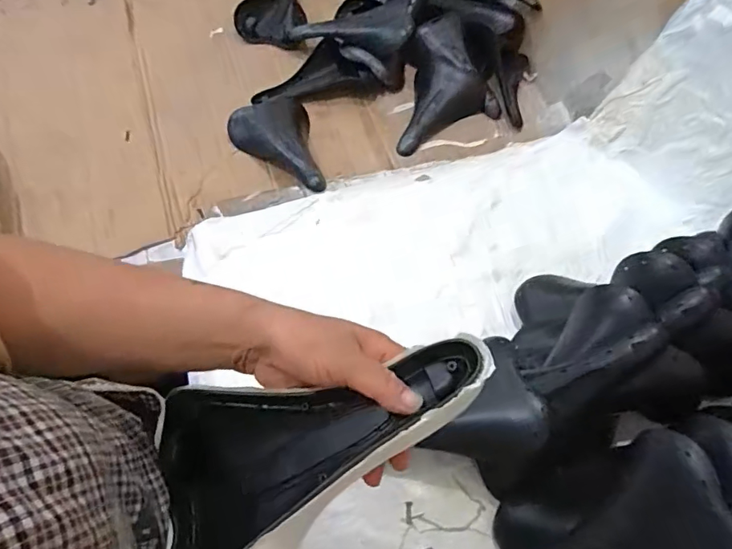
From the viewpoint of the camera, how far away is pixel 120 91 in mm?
883

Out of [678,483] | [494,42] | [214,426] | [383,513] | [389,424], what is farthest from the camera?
[494,42]

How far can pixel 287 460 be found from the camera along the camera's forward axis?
1.095ft

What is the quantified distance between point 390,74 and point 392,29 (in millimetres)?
90

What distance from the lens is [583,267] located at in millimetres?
747

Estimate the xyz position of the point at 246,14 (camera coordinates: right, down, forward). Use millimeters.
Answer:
(-255, -553, 1055)

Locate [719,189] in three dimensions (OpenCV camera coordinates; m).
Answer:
(0.527, -0.127, 0.741)

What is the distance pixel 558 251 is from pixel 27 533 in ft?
2.385

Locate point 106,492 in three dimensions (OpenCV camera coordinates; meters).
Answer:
(-0.137, 0.115, 0.262)

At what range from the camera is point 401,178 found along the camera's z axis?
2.776ft

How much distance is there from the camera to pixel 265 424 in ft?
1.147

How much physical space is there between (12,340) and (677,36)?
0.897 m

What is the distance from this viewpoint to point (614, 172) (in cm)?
83.2

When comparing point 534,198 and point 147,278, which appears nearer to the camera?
point 147,278

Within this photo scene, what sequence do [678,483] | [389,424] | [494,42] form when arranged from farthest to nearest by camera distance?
[494,42] → [678,483] → [389,424]

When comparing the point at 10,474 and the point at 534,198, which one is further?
the point at 534,198

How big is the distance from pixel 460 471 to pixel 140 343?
42.1cm

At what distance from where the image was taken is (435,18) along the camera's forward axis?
1087 mm

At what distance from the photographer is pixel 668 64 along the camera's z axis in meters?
0.759

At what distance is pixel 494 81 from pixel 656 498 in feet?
2.845

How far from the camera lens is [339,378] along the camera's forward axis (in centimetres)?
31.2
